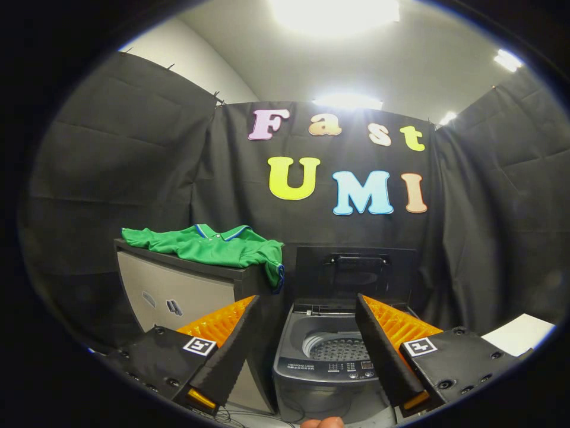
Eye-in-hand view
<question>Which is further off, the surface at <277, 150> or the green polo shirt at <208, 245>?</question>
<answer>That's the surface at <277, 150>.</answer>
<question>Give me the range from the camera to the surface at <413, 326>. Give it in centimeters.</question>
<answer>I'd estimate 7.5 centimeters.</answer>
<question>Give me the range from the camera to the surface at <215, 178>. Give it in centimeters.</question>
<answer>The surface at <215, 178> sits about 111.5 centimeters away.</answer>
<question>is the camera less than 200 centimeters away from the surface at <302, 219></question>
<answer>yes</answer>
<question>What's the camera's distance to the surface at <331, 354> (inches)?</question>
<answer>13.7 inches or so.</answer>
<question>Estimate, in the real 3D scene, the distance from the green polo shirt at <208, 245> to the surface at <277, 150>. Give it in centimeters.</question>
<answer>That's roughly 98.2 centimeters.</answer>
